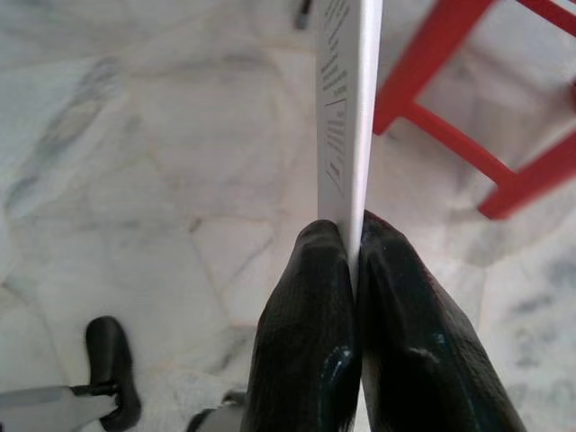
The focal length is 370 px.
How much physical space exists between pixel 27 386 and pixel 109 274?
0.791 ft

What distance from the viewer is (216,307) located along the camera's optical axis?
2.295 ft

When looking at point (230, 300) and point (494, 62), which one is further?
point (494, 62)

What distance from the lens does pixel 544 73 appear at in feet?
2.812

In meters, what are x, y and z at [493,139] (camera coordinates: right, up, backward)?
(0.473, 0.168, -0.825)

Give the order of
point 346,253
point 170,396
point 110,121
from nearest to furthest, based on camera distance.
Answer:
point 346,253, point 170,396, point 110,121

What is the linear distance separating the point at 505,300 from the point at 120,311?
2.470 feet

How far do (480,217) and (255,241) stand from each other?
47.5cm

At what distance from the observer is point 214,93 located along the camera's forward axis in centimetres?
82.7

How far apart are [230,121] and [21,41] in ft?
1.760

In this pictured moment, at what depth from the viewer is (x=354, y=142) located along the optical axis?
0.234 ft

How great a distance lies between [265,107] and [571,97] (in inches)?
28.27

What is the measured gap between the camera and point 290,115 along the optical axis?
809 millimetres

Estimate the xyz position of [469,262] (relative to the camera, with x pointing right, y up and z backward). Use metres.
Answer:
(0.371, -0.100, -0.735)

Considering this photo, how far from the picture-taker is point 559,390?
0.683 m

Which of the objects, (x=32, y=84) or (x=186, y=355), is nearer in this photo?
(x=186, y=355)

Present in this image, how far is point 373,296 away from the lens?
0.220 feet

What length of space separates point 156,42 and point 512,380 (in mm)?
1035

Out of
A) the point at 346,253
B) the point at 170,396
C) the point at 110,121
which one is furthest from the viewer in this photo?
the point at 110,121

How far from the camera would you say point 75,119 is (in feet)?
2.650

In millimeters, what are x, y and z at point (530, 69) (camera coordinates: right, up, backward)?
(580, 339, -858)

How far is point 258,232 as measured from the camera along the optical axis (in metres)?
0.731

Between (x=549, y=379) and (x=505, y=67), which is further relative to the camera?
(x=505, y=67)
